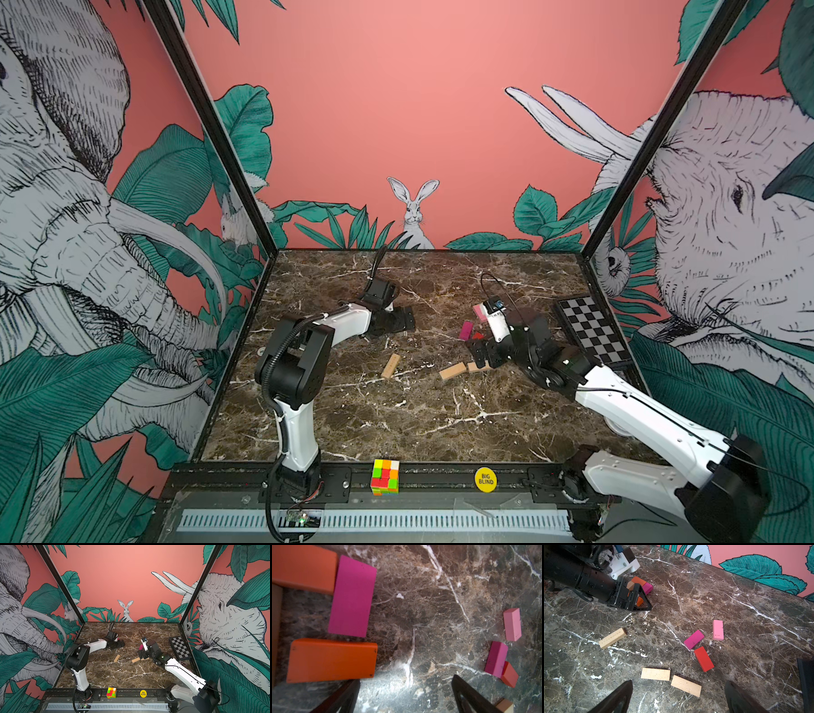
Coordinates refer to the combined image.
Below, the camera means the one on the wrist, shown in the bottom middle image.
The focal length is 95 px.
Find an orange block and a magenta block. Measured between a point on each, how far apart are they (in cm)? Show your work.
Orange block: pixel (331, 659), depth ≈ 7.5 cm
Magenta block: pixel (352, 597), depth ≈ 7.9 cm
Offset across the image ≈ 5.0 cm
Depth offset = 7.9 - 7.5 = 0.4 cm
Distance = √(offset across the image² + depth offset²) = √(5.0² + 0.4²) = 5.0 cm
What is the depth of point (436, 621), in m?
0.13
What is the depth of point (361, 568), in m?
0.08
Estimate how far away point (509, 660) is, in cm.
22.3
